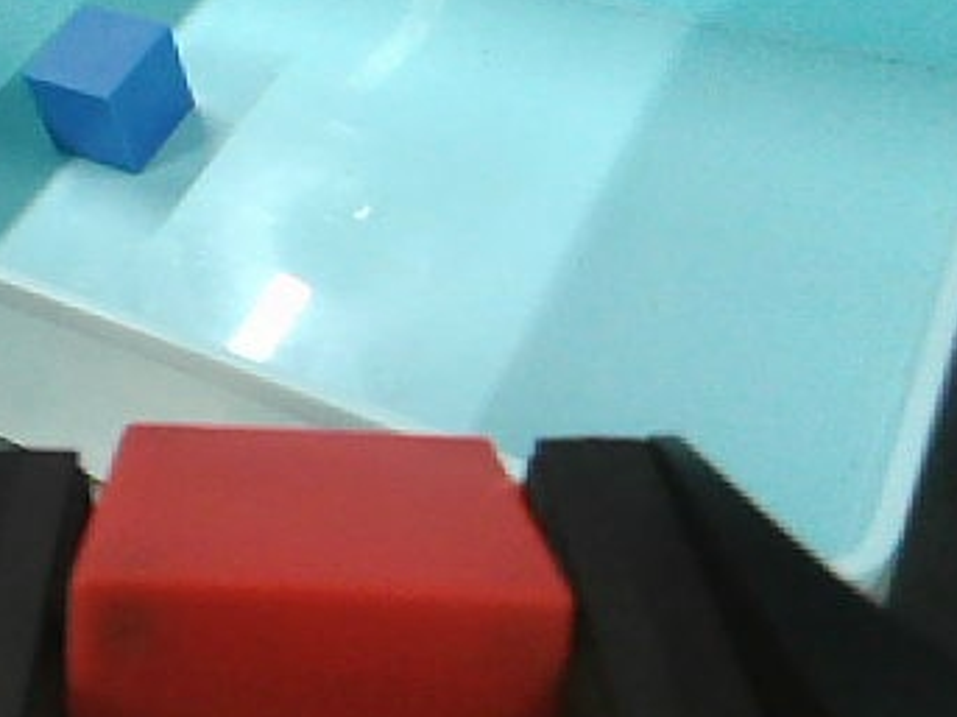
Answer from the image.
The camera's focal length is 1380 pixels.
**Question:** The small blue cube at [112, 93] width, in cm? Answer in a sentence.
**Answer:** The breadth of the small blue cube at [112, 93] is about 5.1 centimetres.

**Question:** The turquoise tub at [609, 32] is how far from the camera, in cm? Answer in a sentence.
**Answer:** The z-distance from the camera to the turquoise tub at [609, 32] is 43.9 centimetres.

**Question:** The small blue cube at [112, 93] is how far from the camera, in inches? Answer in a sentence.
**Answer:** In camera coordinates, the small blue cube at [112, 93] has a depth of 16.0 inches.

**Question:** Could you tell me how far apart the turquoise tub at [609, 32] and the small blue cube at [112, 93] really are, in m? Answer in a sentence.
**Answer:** In the real scene, the turquoise tub at [609, 32] and the small blue cube at [112, 93] are separated by 0.158 metres, point to point.

